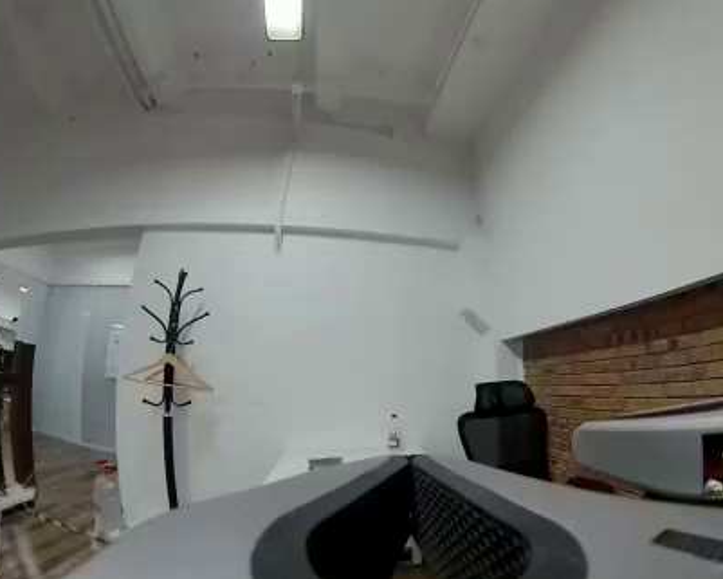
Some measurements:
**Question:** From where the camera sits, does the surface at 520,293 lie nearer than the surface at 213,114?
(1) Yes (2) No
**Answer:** (1) Yes

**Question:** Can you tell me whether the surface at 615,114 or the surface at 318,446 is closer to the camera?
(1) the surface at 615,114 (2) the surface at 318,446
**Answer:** (1) the surface at 615,114

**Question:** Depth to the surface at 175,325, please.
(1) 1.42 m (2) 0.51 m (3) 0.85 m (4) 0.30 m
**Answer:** (1) 1.42 m

